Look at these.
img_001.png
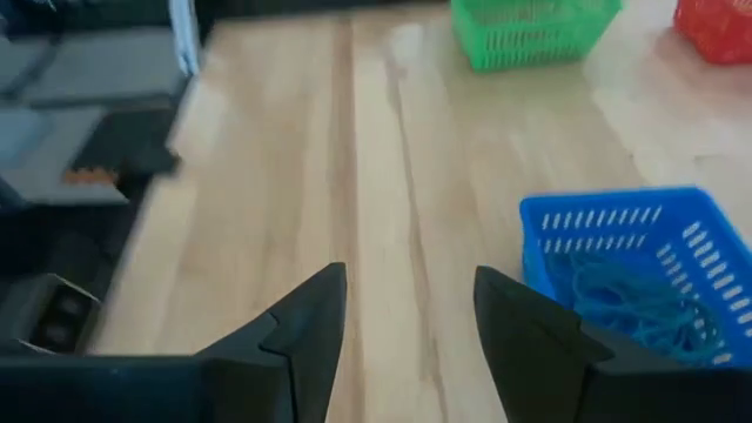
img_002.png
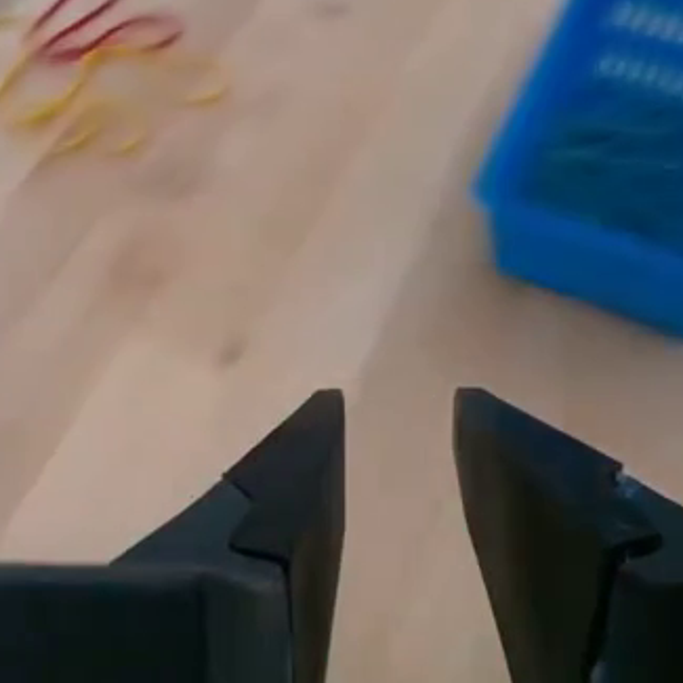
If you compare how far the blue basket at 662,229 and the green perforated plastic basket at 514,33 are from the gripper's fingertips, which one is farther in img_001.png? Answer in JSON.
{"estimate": "green perforated plastic basket"}
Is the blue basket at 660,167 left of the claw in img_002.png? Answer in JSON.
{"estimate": false}
